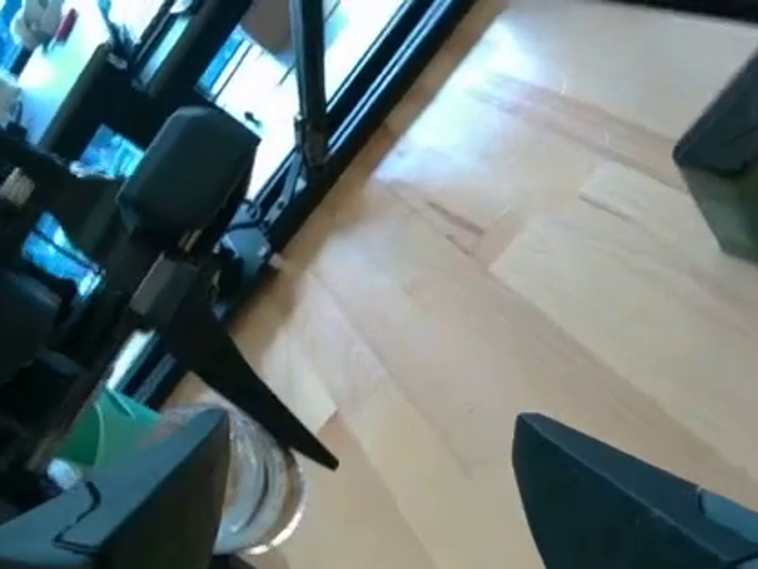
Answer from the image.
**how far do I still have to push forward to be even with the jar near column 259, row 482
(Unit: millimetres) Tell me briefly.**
Estimated 43 mm.

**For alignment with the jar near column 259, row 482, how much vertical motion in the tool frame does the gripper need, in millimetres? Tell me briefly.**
Looks like 39 mm down.

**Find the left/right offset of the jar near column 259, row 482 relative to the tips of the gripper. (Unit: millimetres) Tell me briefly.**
From here, 26 mm left.

